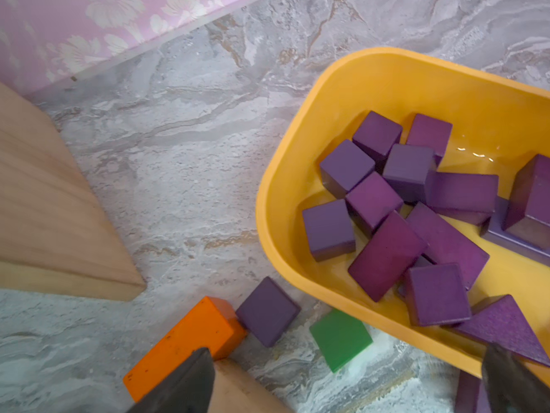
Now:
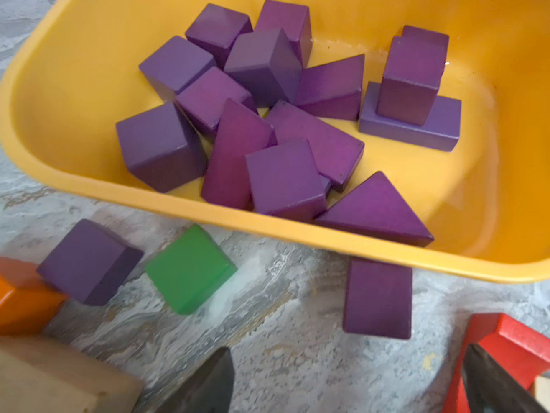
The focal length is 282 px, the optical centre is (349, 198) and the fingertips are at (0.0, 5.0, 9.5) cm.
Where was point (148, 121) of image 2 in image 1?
[326, 213]
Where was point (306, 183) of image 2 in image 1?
[457, 305]
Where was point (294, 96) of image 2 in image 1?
[430, 199]
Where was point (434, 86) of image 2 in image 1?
out of view
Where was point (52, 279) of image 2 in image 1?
[244, 321]
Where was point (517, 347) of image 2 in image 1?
out of view
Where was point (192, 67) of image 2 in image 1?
[360, 171]
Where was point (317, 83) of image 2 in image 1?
[450, 189]
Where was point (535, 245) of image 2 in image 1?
out of view
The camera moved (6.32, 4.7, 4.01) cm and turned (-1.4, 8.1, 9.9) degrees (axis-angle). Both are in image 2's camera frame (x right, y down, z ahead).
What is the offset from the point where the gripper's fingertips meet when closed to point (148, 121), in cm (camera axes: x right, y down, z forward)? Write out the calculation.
Match in image 1: (326, 213)
Lens distortion: small
With the camera's turn undone = (326, 213) rotated by (1.4, -8.1, -9.9) degrees = (288, 214)
Parallax in x = 288 - 148 = 140 px
Pixels from centre = 288 - 349 = -61 px
Depth = (focal length · move right - pixels from centre · move ahead) / parallax = (282 · 6.32 - (-61) · 4.01) / 140 = (1782.24 - (-244.61)) / 140 = 2026.85 / 140 = 14.5 cm
Right of the camera ≈ -10.4 cm
Down from the camera ≈ -3.7 cm
From the fingertips = (right, down, depth) - fingertips = (-10.4, -3.7, 14.5) - (0.0, 5.0, 9.5) = (-10.4, -8.7, 5.0) cm
If I closed now, would that point be between the fingertips? no
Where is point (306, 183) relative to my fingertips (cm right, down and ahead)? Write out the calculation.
Match in image 1: (457, 305)
Lens distortion: small
With the camera's turn undone = (457, 305) rotated by (1.4, -8.1, -9.9) degrees = (428, 277)
Parallax in x = 428 - 306 = 122 px
Pixels from centre = 428 - 349 = 79 px
Depth = (focal length · move right - pixels from centre · move ahead) / parallax = (282 · 6.32 - 79 · 4.01) / 122 = (1782.24 - 316.79) / 122 = 1465.45 / 122 = 12.0 cm
Right of the camera = (x - centre x) · depth / focal length = (306 - 349) · 12.0 / 282 = -1.8 cm
Down from the camera = (y - centre y) · depth / focal length = (183 - 198) · 12.0 / 282 = -0.6 cm
From the fingertips = (right, down, depth) - fingertips = (-1.8, -0.6, 12.0) - (0.0, 5.0, 9.5) = (-1.8, -5.6, 2.5) cm
If I closed now, would that point be between the fingertips? no
